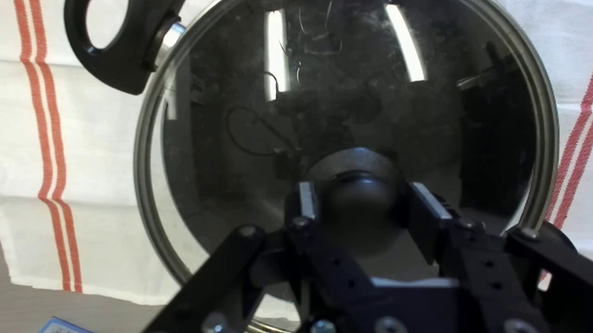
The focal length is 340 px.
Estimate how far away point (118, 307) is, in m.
0.452
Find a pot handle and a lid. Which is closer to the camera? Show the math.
Pot handle: pixel (120, 64), depth ≈ 23.0 cm
Lid: pixel (309, 90), depth ≈ 19.8 cm
Depths: 19.8 < 23.0
Closer: lid
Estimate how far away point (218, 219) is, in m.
0.219
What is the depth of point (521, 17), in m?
0.287
